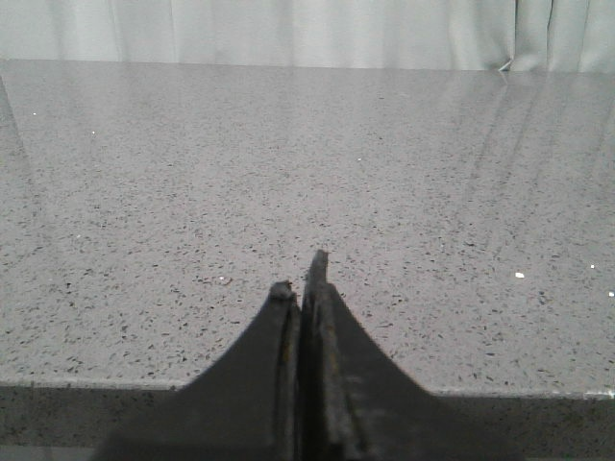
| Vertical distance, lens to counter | 15 cm. |
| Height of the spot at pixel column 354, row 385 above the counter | 9 cm. |
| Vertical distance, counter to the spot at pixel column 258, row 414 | 10 cm. |
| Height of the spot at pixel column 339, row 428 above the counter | 9 cm. |
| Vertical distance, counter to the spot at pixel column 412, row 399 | 9 cm. |
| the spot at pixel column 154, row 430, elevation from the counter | 10 cm. |
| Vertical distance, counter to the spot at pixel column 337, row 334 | 9 cm. |
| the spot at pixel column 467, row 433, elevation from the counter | 10 cm. |
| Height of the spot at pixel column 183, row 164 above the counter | 0 cm. |
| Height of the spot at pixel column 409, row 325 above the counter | 0 cm. |
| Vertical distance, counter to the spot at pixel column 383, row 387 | 9 cm. |
